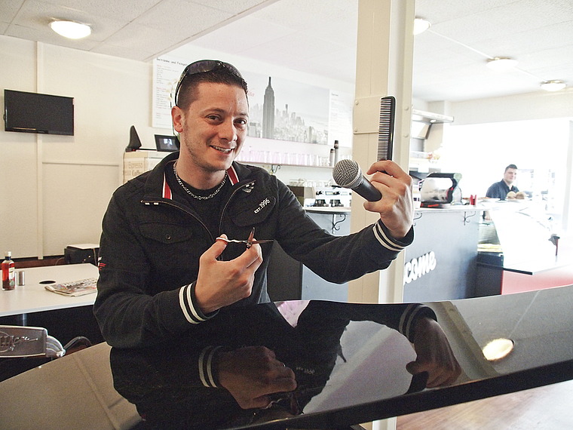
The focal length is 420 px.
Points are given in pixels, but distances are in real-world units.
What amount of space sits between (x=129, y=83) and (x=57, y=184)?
147 centimetres

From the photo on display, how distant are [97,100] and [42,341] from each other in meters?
4.50

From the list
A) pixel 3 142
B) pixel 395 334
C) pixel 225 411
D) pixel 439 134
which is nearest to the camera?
pixel 225 411

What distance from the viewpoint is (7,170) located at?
4.50m

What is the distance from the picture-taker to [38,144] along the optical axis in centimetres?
466

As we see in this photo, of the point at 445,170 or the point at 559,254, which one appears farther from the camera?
the point at 445,170

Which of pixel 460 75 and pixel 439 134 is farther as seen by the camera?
pixel 439 134

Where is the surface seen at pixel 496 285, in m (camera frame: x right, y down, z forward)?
(2.24, 0.75, 4.53)

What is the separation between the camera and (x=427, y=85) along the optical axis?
7426 millimetres

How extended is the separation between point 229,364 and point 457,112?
9.21 meters

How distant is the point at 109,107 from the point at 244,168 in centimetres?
412

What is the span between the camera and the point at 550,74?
647 cm

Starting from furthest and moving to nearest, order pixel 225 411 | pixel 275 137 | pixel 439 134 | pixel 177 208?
1. pixel 439 134
2. pixel 275 137
3. pixel 177 208
4. pixel 225 411

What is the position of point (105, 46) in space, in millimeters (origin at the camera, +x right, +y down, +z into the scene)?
(-1943, -1805, 4551)

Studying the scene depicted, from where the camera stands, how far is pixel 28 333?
1143mm

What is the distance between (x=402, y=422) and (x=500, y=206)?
3259mm

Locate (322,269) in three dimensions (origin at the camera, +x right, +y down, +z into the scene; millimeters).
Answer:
(123, 187, 1454)

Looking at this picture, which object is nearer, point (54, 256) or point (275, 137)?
point (54, 256)

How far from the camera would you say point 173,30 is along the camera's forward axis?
156 inches

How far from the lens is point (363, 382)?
691 mm

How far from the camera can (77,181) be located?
494 cm

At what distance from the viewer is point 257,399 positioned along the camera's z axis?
0.62 m

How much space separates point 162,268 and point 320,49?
478cm
